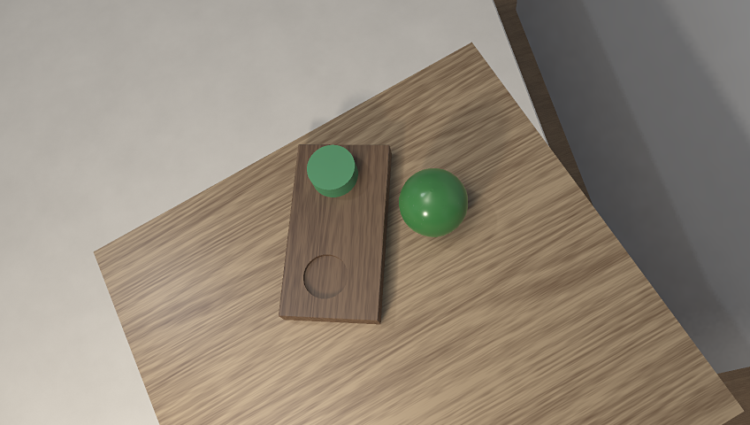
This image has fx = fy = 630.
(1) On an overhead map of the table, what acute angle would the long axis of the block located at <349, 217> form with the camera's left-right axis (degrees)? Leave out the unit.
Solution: 86
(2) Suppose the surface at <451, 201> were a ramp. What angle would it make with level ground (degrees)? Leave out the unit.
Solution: 37
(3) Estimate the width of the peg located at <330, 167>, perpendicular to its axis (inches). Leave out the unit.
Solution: 1.9
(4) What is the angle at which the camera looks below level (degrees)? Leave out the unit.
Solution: 70
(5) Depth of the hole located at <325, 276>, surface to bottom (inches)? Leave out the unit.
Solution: 0.2
